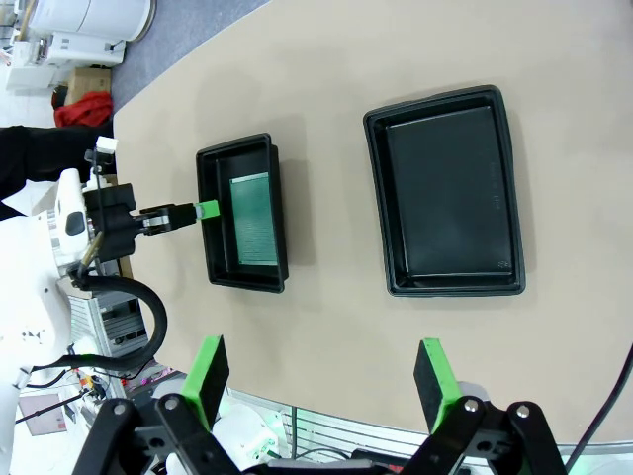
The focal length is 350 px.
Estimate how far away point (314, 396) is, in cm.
48.9
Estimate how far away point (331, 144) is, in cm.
40.1
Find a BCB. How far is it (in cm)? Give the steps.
Location: (250, 232)
Edge pixels: (249, 176), (258, 264)
Size in pixels = √((258 − 249)² + (264 − 176)²) = 88 px
True size ≈ 12.0 cm
Distance from the camera = focal length × true size / size in pixels = 350 × 12.0 / 88 = 47.7 cm
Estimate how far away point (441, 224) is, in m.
0.345
